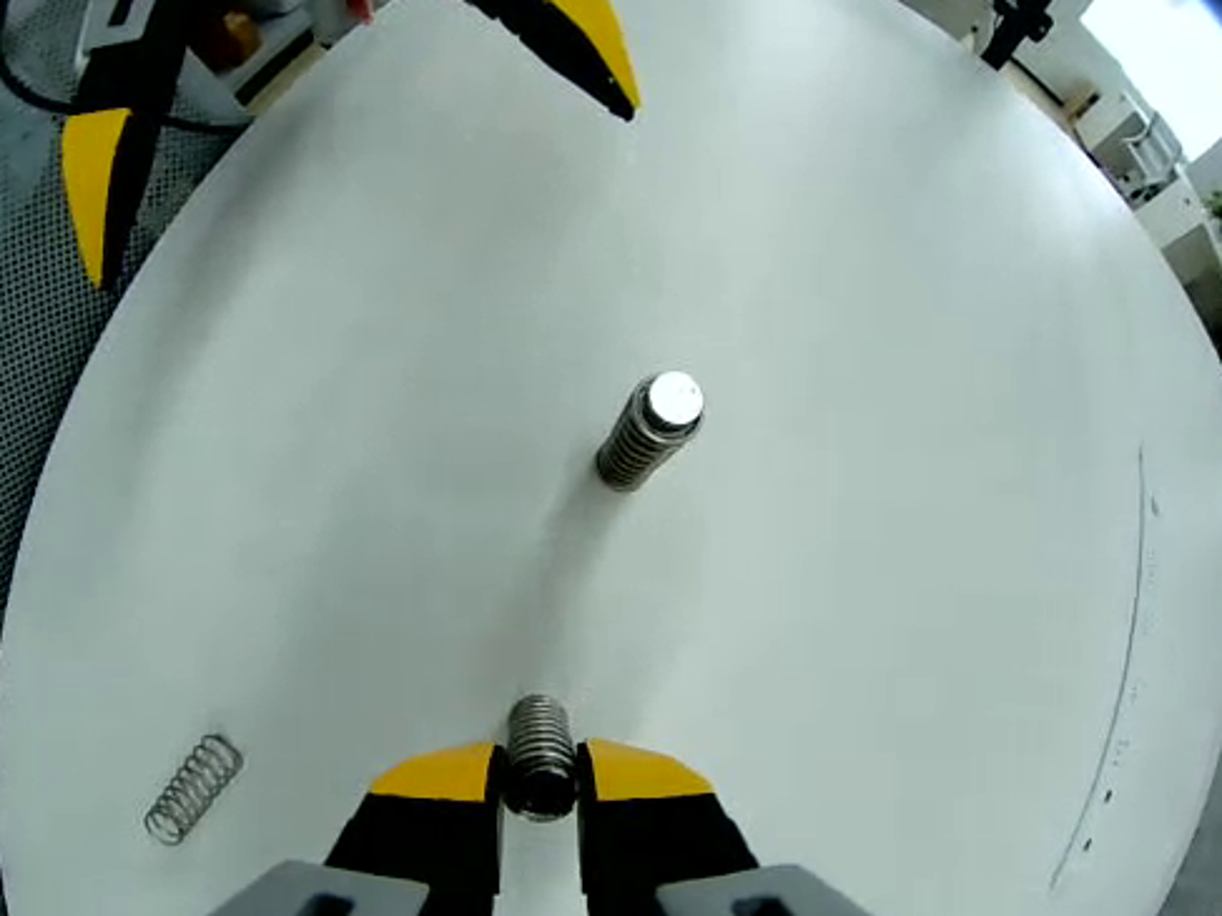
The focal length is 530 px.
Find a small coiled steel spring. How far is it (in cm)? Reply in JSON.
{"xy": [661, 420], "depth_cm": 10.2}
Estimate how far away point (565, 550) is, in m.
0.153
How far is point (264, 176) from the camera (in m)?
0.173
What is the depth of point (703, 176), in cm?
18.1
